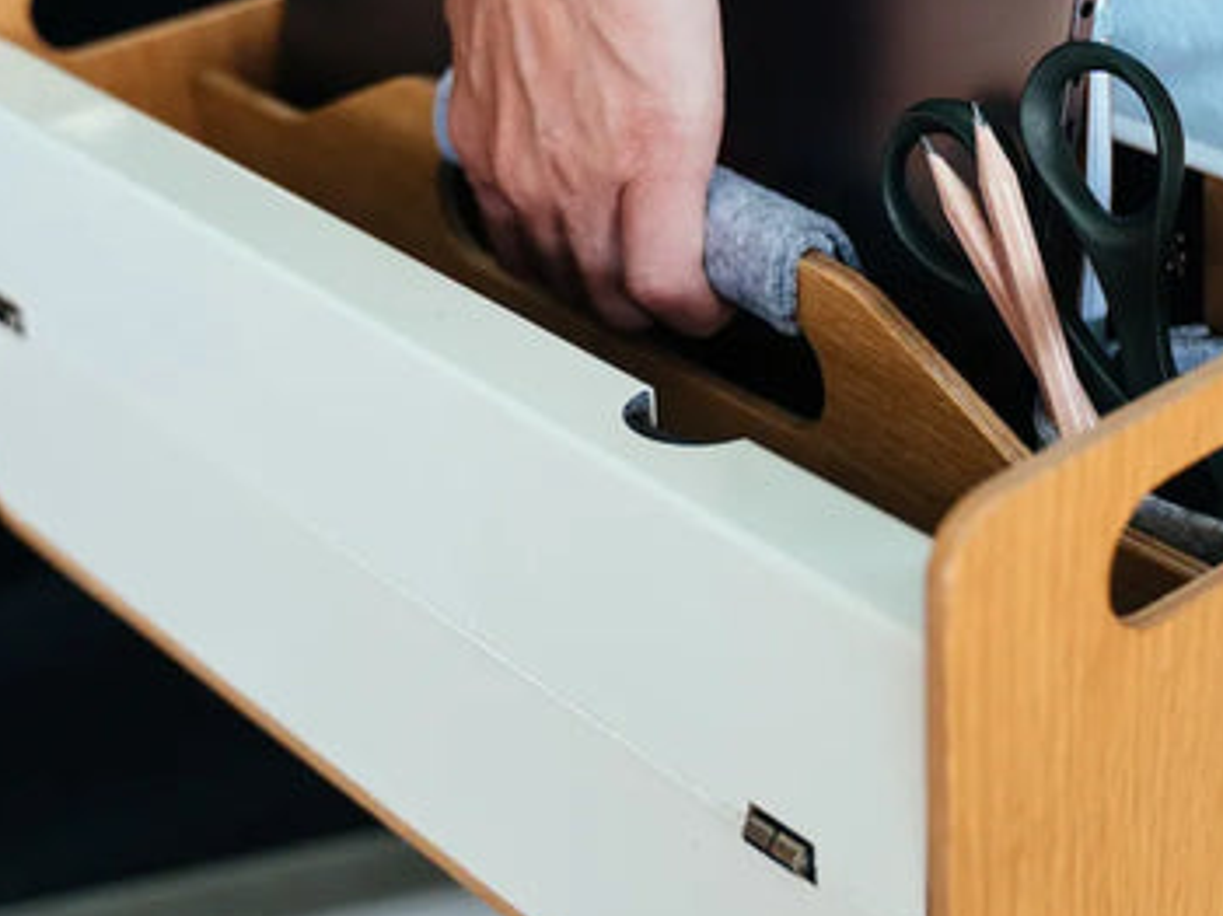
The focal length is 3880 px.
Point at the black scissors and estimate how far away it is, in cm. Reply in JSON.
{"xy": [1077, 208], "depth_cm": 101.6}
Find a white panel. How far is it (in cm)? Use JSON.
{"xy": [386, 645], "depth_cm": 112.2}
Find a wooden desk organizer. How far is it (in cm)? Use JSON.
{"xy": [732, 582], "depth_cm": 95.0}
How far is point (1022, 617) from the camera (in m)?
0.903
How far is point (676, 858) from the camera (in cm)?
102.5
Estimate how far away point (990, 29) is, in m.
1.069
